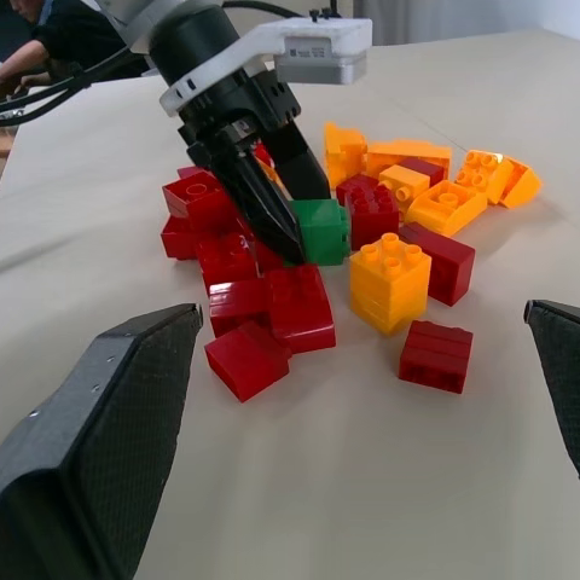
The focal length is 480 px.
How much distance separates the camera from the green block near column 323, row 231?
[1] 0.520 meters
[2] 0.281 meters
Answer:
2
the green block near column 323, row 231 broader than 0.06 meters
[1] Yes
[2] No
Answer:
2
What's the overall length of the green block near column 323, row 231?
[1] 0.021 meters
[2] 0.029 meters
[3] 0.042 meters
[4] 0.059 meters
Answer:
3
